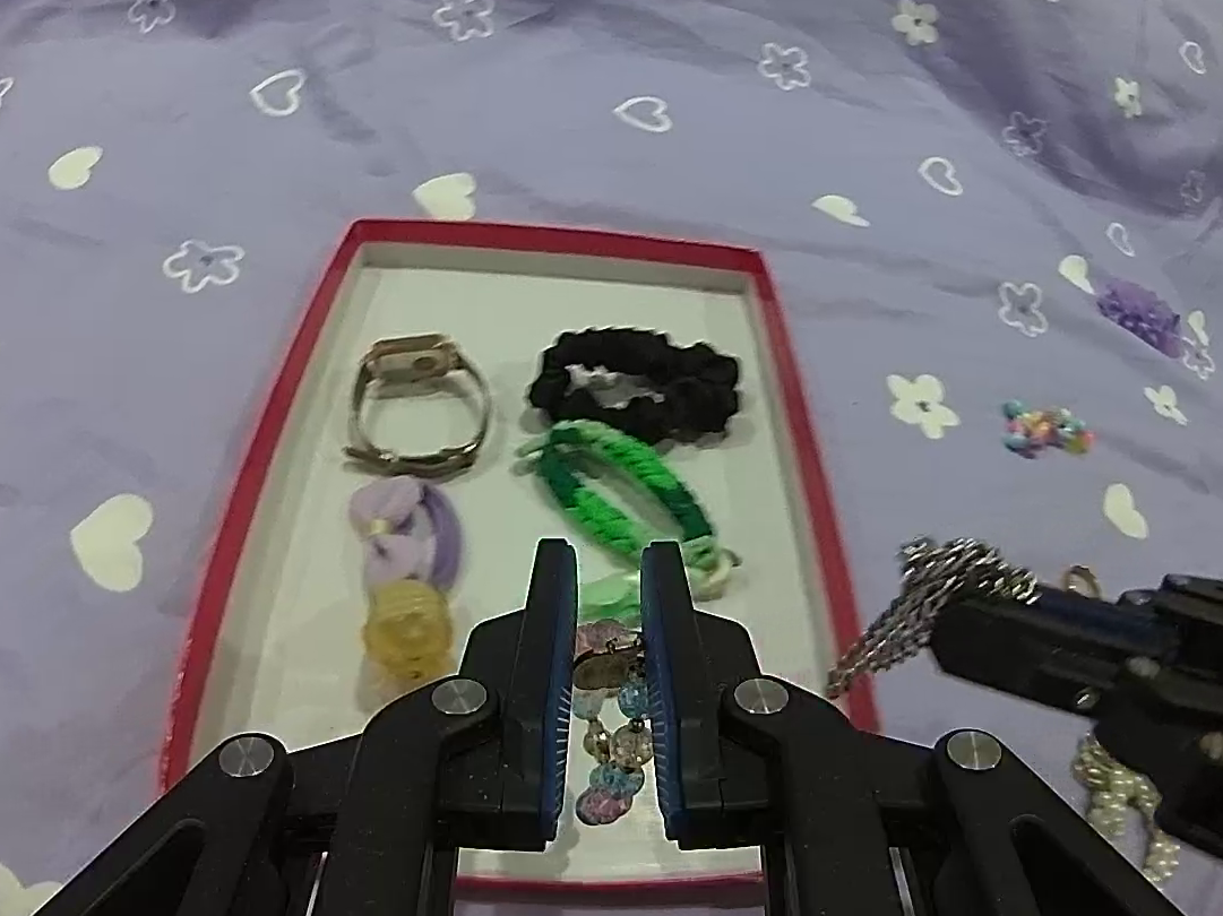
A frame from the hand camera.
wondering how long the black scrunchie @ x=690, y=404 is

about 8.3 centimeters

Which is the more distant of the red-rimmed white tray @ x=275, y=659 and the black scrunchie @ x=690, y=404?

the black scrunchie

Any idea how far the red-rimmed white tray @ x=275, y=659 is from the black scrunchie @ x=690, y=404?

about 18.6 centimeters

